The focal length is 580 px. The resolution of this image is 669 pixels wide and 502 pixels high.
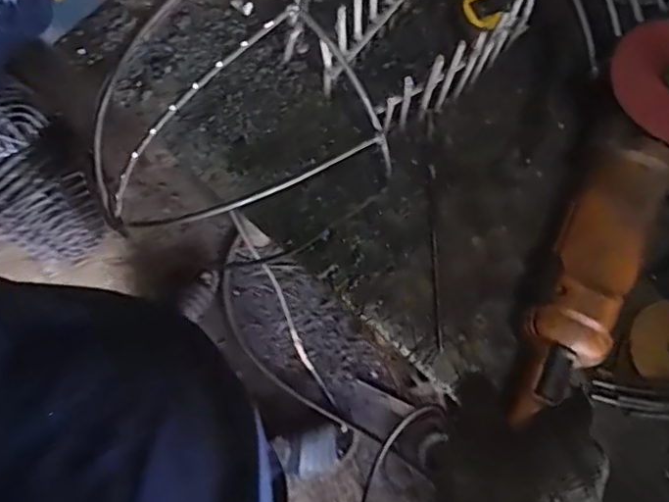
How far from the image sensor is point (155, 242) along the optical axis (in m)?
1.368

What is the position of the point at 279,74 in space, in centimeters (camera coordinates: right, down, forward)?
(-4.7, -15.1, 48.8)

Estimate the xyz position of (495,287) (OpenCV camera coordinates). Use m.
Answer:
(0.130, 0.029, 0.474)

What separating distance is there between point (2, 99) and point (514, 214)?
3.640 ft

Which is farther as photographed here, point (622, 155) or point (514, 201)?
point (514, 201)

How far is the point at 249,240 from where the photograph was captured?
1.363 metres

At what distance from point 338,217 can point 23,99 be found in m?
1.013

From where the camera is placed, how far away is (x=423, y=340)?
464 mm

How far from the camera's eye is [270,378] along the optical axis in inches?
51.79

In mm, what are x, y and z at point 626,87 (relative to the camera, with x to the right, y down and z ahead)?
(212, -119, 410)

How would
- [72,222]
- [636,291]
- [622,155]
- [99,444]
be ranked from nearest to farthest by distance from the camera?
[99,444] < [622,155] < [636,291] < [72,222]

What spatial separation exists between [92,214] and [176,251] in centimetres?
20.4

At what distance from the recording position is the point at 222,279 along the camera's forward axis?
133.0cm

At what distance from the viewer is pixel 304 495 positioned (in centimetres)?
126.3

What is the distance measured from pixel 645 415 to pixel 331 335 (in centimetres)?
91.2

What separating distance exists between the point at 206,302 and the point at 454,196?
0.945m

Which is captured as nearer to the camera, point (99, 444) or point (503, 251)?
point (99, 444)

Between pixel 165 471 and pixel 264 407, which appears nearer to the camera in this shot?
pixel 165 471

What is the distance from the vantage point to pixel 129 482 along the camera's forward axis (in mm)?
306

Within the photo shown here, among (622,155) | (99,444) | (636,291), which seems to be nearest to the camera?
(99,444)

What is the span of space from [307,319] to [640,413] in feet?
3.037

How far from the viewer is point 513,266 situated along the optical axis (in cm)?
47.7

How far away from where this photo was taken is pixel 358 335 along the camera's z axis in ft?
4.365
